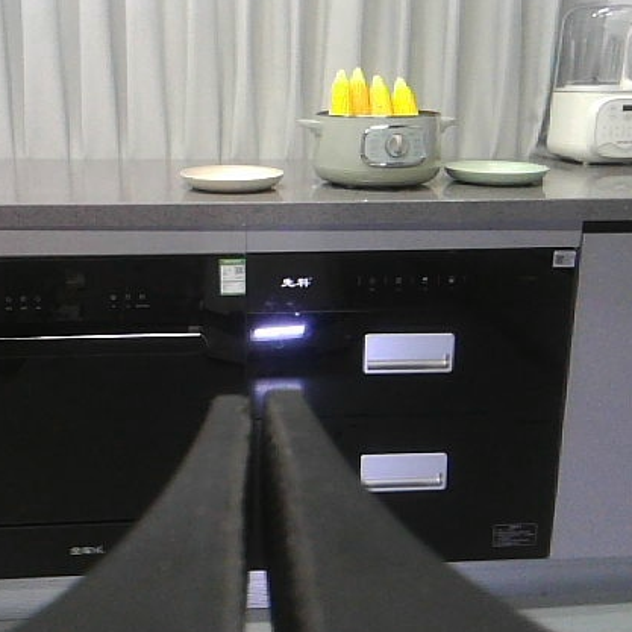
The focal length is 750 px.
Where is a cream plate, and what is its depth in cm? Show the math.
Pixel: (219, 179)
Opposite edges: (184, 178), (281, 178)
Span in pixels = 281 - 184 = 97 px
True span ≈ 17.4 cm
Depth = focal length · true span / span in pixels = 750 · 17.4 / 97 = 134.5 cm
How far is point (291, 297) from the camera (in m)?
1.295
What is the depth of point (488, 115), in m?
1.876
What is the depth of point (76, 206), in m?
1.224
